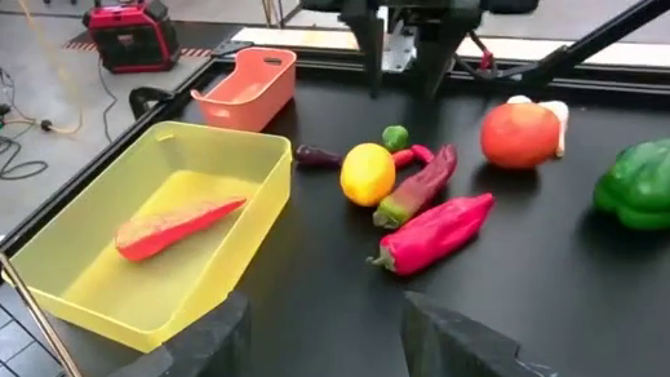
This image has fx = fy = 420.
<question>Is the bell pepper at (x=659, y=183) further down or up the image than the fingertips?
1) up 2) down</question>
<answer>1</answer>
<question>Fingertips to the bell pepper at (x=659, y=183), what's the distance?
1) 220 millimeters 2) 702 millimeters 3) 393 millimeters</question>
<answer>3</answer>
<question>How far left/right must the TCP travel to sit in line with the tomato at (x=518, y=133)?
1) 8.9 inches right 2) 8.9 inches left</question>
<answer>1</answer>
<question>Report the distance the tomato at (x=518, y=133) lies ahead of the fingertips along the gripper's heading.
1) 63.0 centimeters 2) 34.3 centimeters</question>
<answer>2</answer>
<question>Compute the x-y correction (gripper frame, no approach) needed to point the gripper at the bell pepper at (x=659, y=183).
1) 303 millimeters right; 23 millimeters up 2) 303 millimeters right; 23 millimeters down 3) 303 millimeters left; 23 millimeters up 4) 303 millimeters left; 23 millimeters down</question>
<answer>2</answer>
